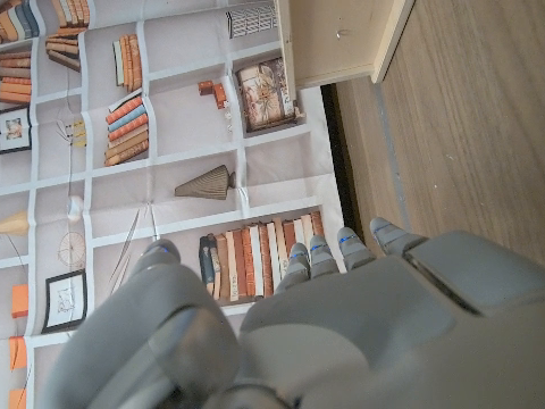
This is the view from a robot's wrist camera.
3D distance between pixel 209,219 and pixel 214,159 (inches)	4.9
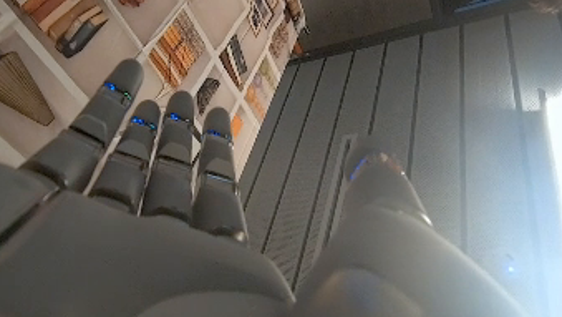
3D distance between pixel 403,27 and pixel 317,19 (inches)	22.6
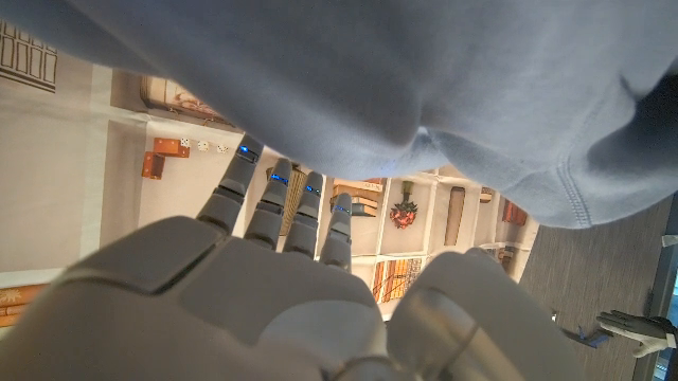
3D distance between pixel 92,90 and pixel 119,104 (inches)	1.1
